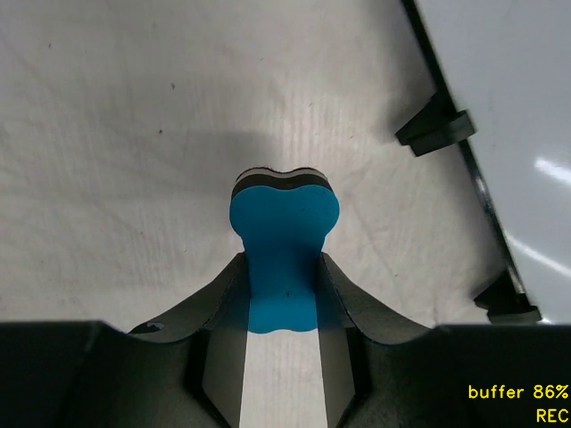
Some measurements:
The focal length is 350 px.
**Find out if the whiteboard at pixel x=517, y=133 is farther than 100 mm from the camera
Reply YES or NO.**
YES

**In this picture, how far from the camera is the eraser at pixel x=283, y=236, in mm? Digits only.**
132

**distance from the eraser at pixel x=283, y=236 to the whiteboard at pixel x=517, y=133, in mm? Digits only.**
133

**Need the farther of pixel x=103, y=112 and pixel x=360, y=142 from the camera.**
pixel x=360, y=142

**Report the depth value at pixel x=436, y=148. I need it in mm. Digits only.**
178

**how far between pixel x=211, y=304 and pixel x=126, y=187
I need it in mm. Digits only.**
119

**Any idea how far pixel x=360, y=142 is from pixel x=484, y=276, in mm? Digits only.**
145

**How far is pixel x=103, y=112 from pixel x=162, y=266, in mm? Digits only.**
88

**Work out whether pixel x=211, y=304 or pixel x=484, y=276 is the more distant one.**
pixel x=484, y=276

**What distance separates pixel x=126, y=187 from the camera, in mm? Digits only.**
182

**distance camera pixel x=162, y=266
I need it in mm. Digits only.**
202

